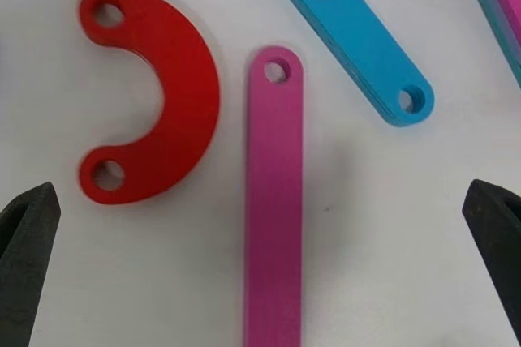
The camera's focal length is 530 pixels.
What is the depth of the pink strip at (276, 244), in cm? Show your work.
True size: about 1.9 cm
Endpoints: (244, 244), (302, 245)
Size in pixels = sqrt((302 - 244)^2 + (245 - 244)^2) = 58 px
Distance from the camera = focal length * true size / size in pixels = 530 * 1.9 / 58 = 17.4 cm
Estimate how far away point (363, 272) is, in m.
0.183
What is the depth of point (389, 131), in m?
0.187
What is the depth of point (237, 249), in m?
0.174
